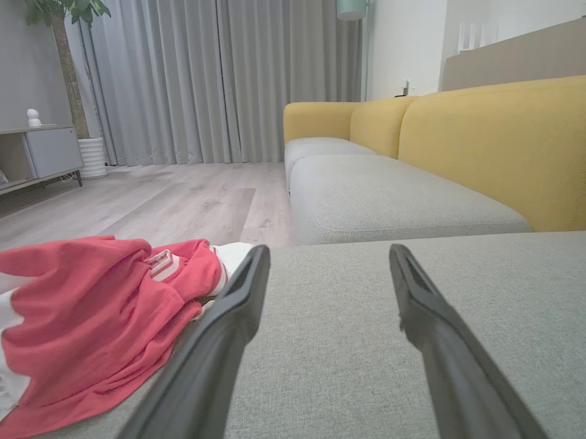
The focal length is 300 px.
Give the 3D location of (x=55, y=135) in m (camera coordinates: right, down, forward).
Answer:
(-1.766, -0.631, 2.405)

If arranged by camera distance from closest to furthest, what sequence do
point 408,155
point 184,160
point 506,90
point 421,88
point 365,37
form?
point 506,90 < point 408,155 < point 421,88 < point 365,37 < point 184,160

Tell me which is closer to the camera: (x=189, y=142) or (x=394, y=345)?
(x=394, y=345)

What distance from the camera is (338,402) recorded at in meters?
0.206

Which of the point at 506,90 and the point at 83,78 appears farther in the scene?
the point at 83,78

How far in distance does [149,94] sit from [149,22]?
70.5 cm

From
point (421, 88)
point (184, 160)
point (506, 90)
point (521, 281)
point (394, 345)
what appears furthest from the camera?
point (184, 160)

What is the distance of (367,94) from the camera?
327.4 centimetres

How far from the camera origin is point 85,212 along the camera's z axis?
2018 millimetres

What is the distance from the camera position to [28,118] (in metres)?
2.439

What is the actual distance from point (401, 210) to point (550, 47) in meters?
0.933

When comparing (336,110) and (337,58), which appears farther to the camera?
(337,58)

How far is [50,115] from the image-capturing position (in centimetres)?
281.3

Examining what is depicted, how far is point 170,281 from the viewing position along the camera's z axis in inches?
12.60

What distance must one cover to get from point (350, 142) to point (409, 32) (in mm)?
907

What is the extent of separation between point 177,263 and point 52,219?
200.5 centimetres

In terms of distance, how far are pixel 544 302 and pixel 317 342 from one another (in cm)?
24.7

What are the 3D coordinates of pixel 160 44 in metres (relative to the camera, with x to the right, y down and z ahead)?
(-1.384, -1.846, 3.342)

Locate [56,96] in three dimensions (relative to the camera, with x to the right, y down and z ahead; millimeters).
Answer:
(-2116, -1104, 2888)

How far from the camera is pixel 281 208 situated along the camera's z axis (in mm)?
1921

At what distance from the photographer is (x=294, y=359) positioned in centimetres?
24.7

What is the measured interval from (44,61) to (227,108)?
63.76 inches

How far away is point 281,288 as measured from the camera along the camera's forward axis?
0.350 metres
